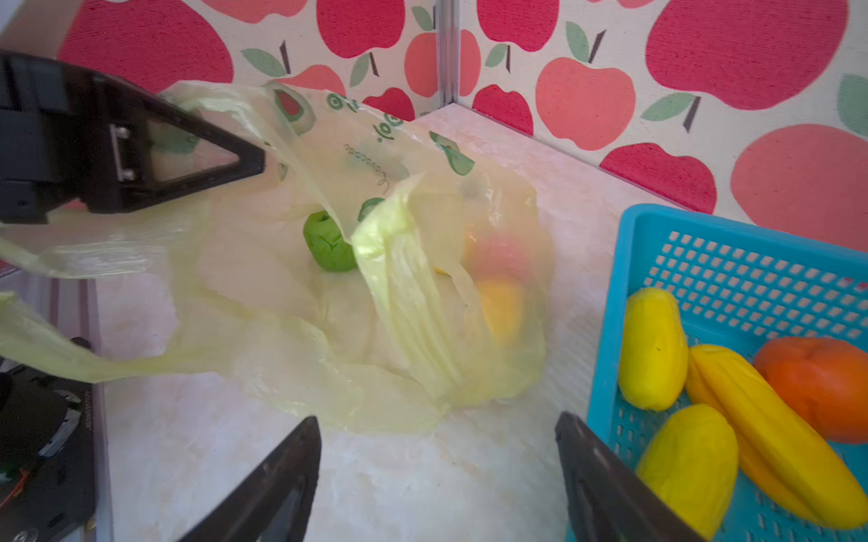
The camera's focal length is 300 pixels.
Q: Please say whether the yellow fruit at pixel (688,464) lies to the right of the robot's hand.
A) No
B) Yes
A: B)
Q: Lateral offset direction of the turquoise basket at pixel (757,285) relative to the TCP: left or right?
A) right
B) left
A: A)
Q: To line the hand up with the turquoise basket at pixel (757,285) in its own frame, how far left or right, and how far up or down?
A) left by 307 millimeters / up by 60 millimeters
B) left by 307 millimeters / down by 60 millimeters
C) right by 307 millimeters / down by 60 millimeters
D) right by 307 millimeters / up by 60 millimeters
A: C)
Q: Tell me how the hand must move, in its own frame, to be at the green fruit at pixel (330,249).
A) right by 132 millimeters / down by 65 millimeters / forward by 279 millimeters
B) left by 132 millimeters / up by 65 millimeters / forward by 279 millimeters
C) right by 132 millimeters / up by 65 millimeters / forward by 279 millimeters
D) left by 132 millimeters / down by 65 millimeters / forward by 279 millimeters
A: D)
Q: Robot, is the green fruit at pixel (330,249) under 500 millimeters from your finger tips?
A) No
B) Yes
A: B)
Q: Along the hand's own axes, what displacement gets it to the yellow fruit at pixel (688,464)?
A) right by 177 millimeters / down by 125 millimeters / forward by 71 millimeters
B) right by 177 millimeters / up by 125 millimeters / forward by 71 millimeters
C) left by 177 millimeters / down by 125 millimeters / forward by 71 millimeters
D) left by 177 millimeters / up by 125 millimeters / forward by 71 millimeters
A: A)
